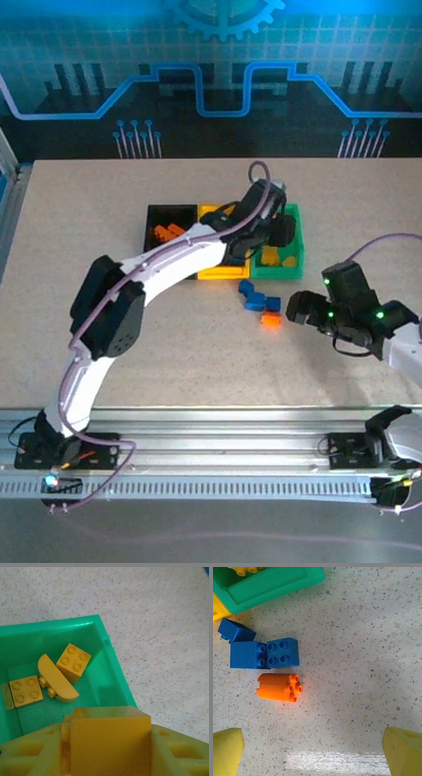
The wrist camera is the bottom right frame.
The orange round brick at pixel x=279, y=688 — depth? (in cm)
I'd say 18.1 centimetres.
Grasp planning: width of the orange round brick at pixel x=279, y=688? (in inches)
Somewhere near 1.2 inches.
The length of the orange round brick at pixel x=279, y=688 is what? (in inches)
I'd say 1.9 inches.
